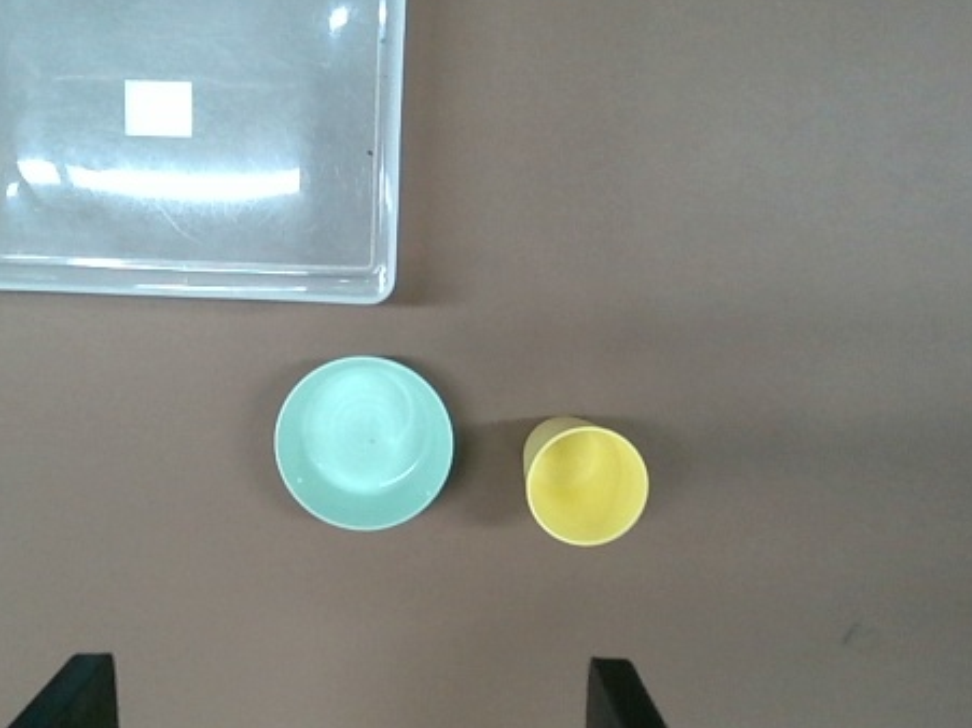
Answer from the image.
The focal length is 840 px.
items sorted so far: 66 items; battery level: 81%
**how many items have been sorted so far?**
66 items have been sorted so far.

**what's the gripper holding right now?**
nothing

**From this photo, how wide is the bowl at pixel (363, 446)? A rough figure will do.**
Around 124 millimeters, I'd say.

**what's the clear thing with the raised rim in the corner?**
a clear plastic tray or bin

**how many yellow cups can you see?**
there is one yellow cup.

